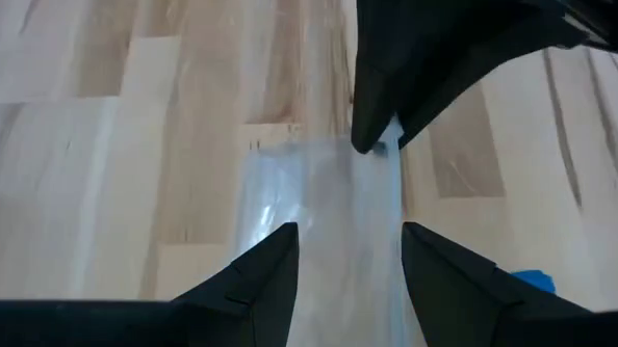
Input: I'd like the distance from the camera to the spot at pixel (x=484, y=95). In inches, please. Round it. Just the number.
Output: 10
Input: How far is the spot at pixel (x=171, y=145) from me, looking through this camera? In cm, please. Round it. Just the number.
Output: 23
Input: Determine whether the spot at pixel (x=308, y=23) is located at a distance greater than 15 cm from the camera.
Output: yes
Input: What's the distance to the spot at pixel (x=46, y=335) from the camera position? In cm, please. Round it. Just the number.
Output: 4
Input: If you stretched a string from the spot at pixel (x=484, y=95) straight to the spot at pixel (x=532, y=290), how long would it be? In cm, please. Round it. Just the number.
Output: 22
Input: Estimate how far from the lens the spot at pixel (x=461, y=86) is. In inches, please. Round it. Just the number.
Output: 5
